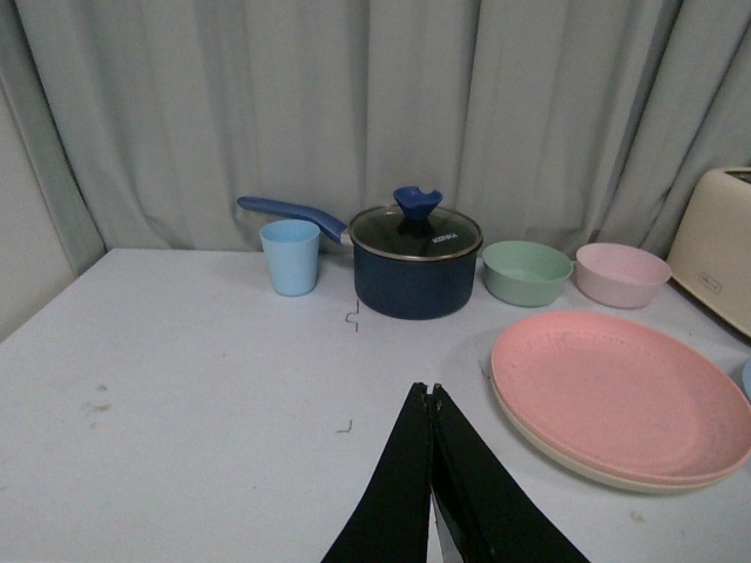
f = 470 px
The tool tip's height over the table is 26.4 cm.
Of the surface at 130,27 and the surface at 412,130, the surface at 412,130 is lower.
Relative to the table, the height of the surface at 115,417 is 0.0 cm.
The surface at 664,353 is 2.4 cm above the table.
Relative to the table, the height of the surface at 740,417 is 3.7 cm.
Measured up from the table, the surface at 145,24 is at 31.2 cm.
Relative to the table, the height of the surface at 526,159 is 16.1 cm.
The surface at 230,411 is 0.0 cm above the table.
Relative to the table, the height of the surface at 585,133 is 19.5 cm.
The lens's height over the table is 33.5 cm.
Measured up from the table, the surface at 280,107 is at 22.3 cm.
